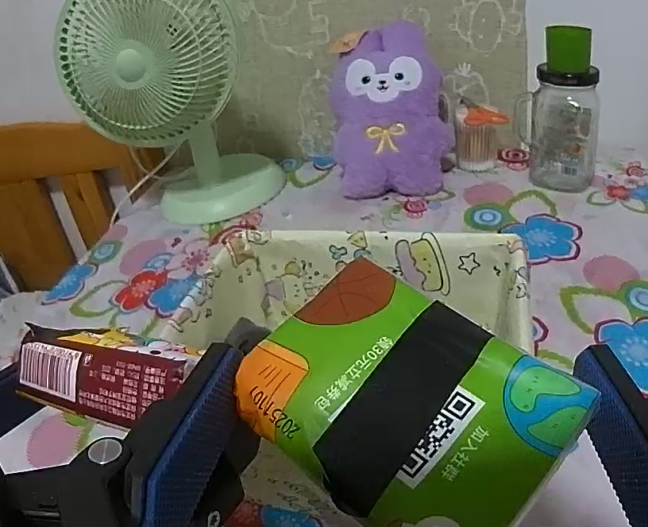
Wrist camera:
### Give an estimate of the distance between point (64, 45) and point (609, 148).
1. 13 inches
2. 28 inches
2

### How do point (310, 460) and point (556, 164) compare, which is closer to the camera?
1. point (310, 460)
2. point (556, 164)
1

### Which one's nearer, point (584, 264) or point (289, 128)?
1. point (584, 264)
2. point (289, 128)
1

### Which one's nearer, point (609, 148) or point (575, 264)?
1. point (575, 264)
2. point (609, 148)
1

### Looking at this photo, what's the depth of point (64, 45)?
1. 10 inches
2. 17 inches
2

